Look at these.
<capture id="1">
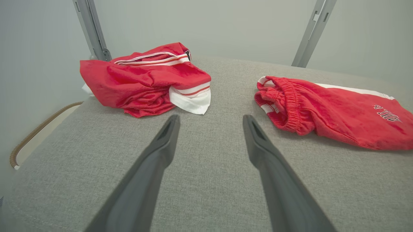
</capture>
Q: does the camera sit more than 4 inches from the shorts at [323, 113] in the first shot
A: yes
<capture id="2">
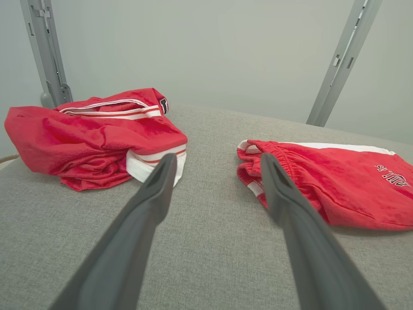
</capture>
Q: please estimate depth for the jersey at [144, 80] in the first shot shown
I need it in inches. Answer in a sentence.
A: The jersey at [144, 80] in the first shot shown appears at a camera distance of 10.1 inches.
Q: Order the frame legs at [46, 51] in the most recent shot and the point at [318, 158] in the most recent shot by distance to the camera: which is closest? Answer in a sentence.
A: Comparing the frame legs at [46, 51] in the most recent shot and the point at [318, 158] in the most recent shot, the smaller distance from the camera belongs to the point at [318, 158] in the most recent shot.
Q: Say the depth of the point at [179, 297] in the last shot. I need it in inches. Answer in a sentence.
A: In camera coordinates, the point at [179, 297] in the last shot has a depth of 7.2 inches.
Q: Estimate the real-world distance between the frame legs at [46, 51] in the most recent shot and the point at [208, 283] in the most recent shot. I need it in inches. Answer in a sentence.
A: The point at [208, 283] in the most recent shot lies at a distance from the frame legs at [46, 51] in the most recent shot of about 35.4 inches.
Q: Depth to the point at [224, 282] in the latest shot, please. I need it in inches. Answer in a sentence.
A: The distance between the lens and the point at [224, 282] in the latest shot is 7.6 inches.
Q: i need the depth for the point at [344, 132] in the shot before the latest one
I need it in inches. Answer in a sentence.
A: The point at [344, 132] in the shot before the latest one sits 8.7 inches from the camera.
